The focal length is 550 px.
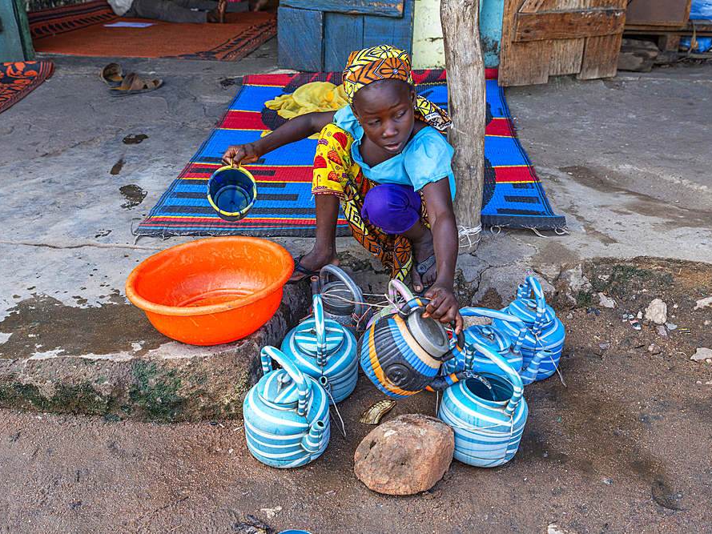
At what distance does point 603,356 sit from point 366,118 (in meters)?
1.26

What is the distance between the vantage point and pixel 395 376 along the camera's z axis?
61.1 inches

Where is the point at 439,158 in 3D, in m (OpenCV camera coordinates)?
(0.27, -0.35, 1.77)

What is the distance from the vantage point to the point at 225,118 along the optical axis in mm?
3835

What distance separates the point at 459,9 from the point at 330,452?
1.60 meters

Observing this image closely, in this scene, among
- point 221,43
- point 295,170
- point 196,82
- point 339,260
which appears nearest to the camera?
point 339,260

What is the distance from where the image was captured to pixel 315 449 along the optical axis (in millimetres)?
1578

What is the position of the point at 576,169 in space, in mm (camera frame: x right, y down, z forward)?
(1269, -563, 3215)

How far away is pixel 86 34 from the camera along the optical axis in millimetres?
6297

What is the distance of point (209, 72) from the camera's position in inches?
188

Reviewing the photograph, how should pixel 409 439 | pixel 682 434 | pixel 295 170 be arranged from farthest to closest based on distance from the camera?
pixel 295 170
pixel 682 434
pixel 409 439

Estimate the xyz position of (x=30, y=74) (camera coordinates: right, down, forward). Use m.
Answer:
(-2.80, -1.66, 4.73)

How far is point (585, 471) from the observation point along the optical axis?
1614 millimetres

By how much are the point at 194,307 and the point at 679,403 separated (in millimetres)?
1609

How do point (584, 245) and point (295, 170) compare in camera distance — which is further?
point (295, 170)

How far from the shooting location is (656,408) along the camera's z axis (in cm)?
186

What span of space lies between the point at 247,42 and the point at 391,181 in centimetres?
468

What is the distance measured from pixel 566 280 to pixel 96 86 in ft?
13.3

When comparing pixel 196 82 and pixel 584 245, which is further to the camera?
pixel 196 82

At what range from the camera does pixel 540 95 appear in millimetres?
4416

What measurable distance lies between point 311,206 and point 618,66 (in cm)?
369

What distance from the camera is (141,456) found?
65.4 inches

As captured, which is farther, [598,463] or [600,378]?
[600,378]
